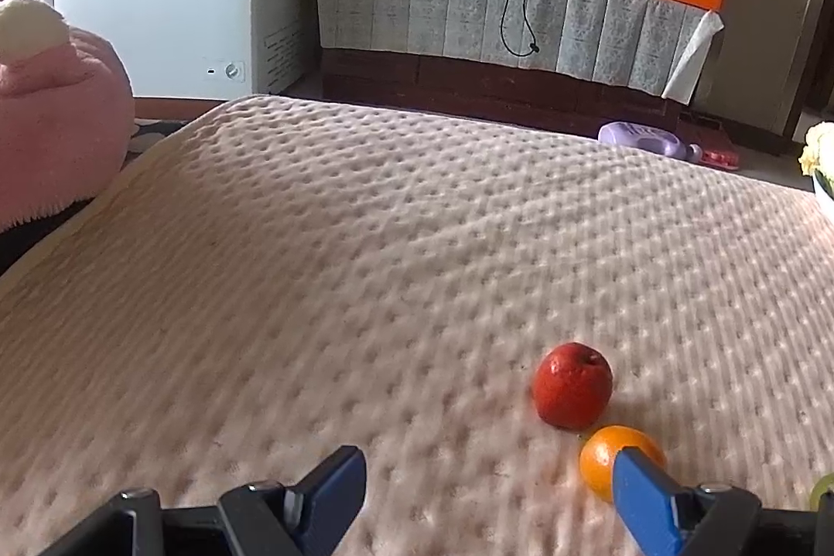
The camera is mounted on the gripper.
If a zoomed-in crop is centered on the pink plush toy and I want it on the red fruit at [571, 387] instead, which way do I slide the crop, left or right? Right
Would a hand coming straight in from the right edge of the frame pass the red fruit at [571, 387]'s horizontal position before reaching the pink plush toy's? Yes
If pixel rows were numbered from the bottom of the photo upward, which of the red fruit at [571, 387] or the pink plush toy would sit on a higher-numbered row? The pink plush toy
